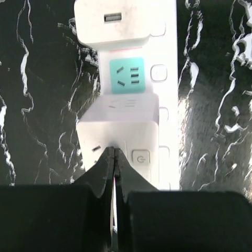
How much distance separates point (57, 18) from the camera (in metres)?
0.23

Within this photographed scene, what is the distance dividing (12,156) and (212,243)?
0.29m

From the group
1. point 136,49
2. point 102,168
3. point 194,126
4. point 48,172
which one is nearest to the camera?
point 102,168

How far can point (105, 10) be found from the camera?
142 millimetres

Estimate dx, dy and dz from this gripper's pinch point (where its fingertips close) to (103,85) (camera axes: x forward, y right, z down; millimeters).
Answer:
(60, -15, -62)

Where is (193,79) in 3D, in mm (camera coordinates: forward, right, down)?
(231, 76, -51)

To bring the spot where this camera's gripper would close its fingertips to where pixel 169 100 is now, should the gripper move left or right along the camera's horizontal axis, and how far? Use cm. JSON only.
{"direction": "right", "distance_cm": 5.1}

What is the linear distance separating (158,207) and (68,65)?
23.2 cm

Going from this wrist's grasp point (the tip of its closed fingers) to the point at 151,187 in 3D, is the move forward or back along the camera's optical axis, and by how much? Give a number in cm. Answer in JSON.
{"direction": "back", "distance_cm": 6.5}

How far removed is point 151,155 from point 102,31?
0.312ft

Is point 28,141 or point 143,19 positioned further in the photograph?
point 28,141

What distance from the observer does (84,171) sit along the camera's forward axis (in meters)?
0.27

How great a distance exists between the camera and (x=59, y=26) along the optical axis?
227 millimetres

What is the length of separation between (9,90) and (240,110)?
276mm

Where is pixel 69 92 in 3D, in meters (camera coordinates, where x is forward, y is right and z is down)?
(0.244, -0.068, -0.040)

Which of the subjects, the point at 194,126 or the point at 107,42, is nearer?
the point at 107,42

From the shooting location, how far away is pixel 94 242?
52 mm

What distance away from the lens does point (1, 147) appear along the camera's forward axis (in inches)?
10.51

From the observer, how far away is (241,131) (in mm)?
241

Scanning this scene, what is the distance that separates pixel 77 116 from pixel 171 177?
13.1 cm

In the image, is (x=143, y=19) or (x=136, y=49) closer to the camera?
(x=143, y=19)

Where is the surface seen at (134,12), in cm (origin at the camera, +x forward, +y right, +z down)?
(14.1, 0.6, -7.8)

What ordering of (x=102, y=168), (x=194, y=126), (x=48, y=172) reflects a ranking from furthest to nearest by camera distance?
(x=48, y=172)
(x=194, y=126)
(x=102, y=168)

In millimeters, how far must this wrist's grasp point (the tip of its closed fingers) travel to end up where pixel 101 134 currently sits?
18

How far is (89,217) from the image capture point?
0.131ft

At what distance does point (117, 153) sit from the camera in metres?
0.13
